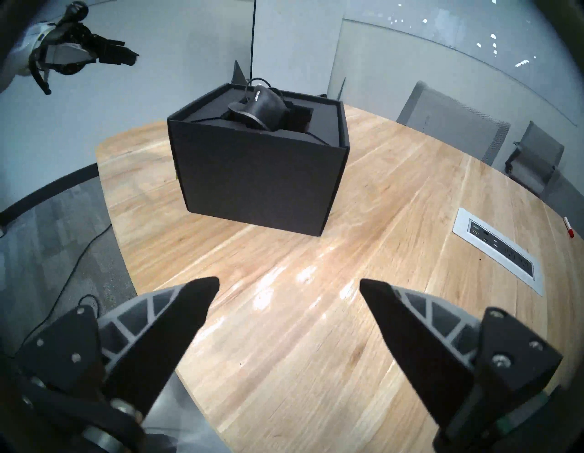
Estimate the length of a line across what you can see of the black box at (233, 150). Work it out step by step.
True size ≈ 22.2 cm
Edges: (169, 138), (343, 171)
Apparent size = √((343 − 169)² + (171 − 138)²) = 177 px
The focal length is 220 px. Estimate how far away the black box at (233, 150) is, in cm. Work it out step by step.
Distance = focal length × true size / apparent size = 220 × 22.2 / 177 = 27.6 cm
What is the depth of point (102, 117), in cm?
134.3
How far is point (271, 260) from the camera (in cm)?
31.0
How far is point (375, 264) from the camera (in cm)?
33.0
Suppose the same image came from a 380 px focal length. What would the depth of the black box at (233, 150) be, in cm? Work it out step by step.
Distance = focal length × true size / apparent size = 380 × 22.2 / 177 = 47.7 cm
